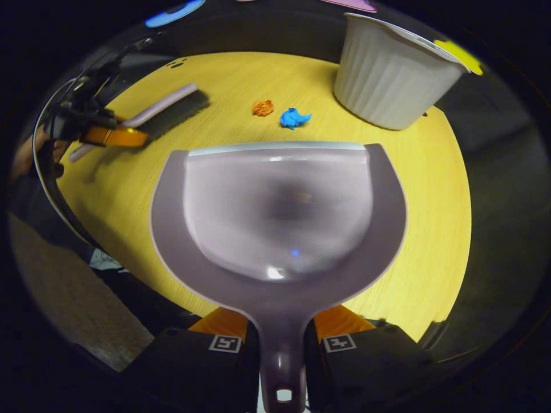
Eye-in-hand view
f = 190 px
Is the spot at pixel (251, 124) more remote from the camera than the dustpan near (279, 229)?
yes

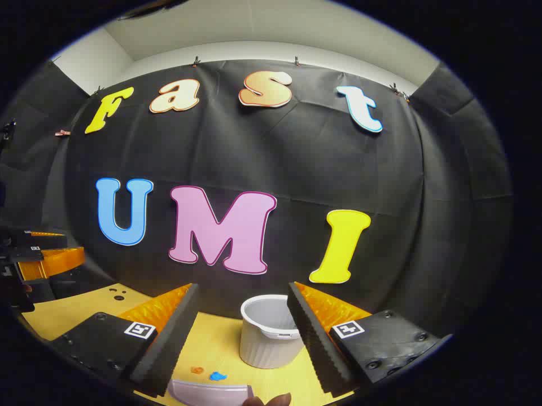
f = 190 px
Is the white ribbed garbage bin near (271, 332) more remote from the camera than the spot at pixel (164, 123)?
no

